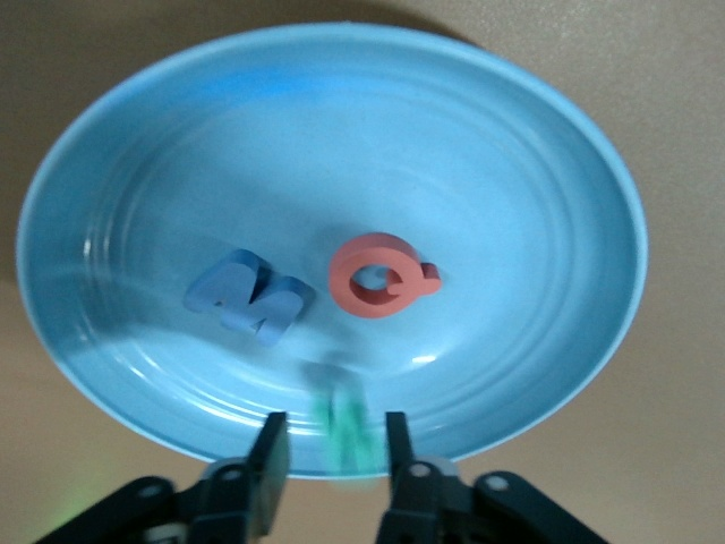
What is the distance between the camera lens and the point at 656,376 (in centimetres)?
20.5

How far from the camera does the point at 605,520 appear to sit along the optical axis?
0.316m

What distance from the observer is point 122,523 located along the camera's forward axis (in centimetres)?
9.6

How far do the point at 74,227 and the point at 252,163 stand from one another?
0.177 feet

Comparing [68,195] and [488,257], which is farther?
[488,257]

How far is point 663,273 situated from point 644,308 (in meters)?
0.019

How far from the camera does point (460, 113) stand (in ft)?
0.366

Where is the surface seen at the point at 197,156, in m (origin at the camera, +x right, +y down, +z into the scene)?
(-0.045, -0.031, 0.118)

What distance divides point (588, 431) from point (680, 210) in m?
0.139

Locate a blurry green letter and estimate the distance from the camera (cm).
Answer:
(343, 425), 19.3 cm

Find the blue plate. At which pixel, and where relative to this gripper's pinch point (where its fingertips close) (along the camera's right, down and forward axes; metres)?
[544, 147], offset (0.058, -0.093, -0.048)

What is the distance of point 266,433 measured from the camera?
0.462 ft

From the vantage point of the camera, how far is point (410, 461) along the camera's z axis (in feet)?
0.394

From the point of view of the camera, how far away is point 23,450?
8.89 inches

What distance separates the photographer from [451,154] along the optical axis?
0.122 metres

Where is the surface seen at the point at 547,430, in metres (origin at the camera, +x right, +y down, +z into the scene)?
(0.097, 0.083, 0.232)

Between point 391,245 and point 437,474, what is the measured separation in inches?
2.69

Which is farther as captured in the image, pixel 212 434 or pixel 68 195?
pixel 212 434
